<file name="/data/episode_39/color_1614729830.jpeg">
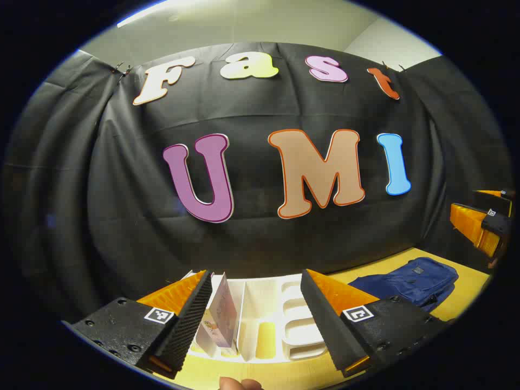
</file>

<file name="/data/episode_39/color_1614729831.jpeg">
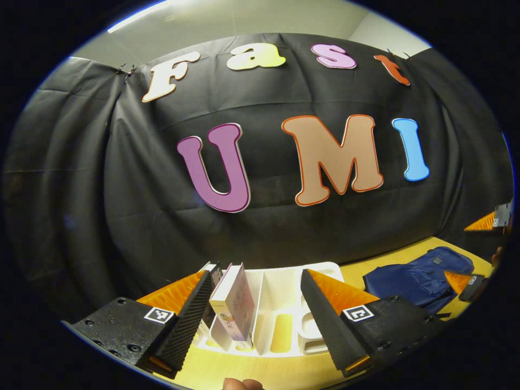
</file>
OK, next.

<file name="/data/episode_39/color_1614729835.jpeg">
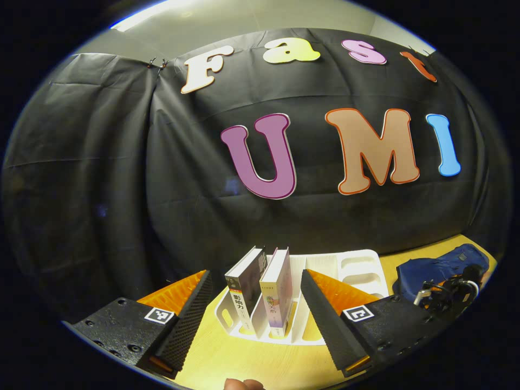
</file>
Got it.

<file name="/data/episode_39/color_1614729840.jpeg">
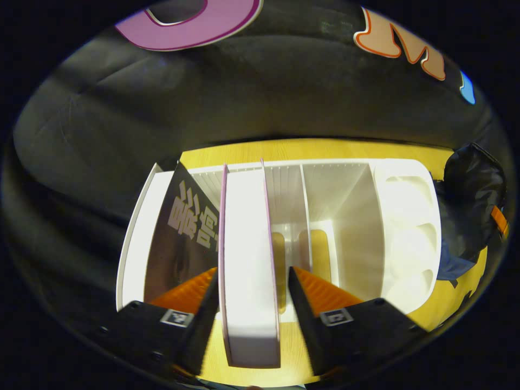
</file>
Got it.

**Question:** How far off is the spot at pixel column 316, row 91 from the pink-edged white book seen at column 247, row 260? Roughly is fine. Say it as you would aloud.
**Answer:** Thirty-four centimetres.

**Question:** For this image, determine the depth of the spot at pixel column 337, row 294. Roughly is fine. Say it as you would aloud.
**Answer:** Eight centimetres.

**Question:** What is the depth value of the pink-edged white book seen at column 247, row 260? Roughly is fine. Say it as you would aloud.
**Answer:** Eleven centimetres.

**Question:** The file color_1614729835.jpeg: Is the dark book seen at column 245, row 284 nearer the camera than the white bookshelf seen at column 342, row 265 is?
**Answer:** Yep.

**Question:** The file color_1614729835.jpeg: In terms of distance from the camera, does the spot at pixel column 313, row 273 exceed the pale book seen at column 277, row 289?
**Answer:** Nope.

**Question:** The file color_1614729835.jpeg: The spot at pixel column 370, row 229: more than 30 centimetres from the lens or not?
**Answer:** Yep.

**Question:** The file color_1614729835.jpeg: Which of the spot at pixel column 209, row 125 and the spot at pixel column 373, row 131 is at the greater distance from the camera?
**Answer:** The spot at pixel column 209, row 125.

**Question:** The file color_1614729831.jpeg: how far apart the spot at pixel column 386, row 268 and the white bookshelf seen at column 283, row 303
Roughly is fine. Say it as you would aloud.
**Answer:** Thirty-six centimetres.

